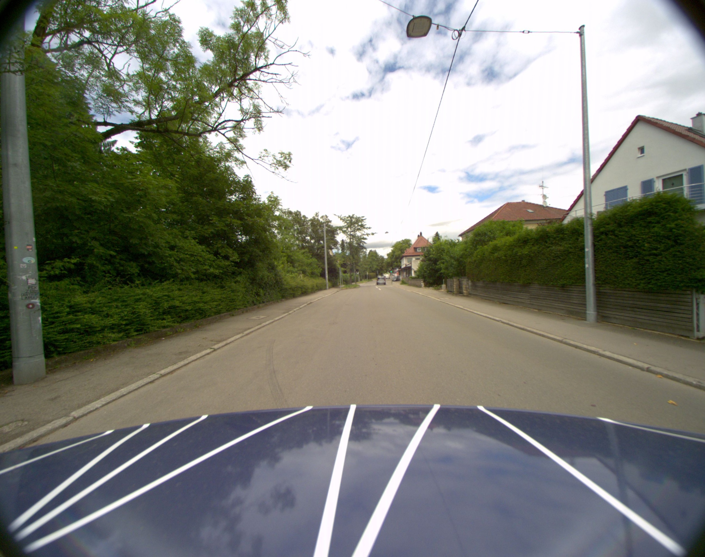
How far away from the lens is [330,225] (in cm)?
4118

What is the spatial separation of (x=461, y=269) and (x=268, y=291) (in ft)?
44.3

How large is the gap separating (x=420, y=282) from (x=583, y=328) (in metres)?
22.6

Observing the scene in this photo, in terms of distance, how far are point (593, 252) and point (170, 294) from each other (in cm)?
1189

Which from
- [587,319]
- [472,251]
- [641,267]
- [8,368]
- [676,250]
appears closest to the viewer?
[8,368]

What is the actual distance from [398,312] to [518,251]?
5461mm

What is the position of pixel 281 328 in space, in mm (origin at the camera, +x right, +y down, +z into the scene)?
(-2554, 1644, 8695)

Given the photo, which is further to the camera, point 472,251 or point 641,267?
point 472,251

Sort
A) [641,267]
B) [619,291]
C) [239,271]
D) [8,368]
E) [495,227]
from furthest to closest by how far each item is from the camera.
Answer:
[495,227] → [239,271] → [619,291] → [641,267] → [8,368]

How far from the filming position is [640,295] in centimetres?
575

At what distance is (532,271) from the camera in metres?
9.41

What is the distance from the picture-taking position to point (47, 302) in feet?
15.2

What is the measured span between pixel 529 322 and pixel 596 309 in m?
1.67

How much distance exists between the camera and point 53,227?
5009 mm

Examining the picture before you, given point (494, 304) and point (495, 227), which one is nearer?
point (494, 304)

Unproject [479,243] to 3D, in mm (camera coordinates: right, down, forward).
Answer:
(7732, -2360, 15262)

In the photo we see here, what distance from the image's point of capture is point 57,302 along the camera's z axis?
16.0ft

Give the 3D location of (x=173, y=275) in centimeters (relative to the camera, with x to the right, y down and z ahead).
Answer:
(-544, -18, 748)

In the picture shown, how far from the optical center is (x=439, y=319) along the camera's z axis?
908 cm

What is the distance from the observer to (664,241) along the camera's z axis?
530 centimetres

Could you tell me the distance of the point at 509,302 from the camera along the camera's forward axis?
11.3 m

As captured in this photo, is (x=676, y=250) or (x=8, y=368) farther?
(x=676, y=250)

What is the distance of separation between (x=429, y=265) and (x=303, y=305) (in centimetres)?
1825
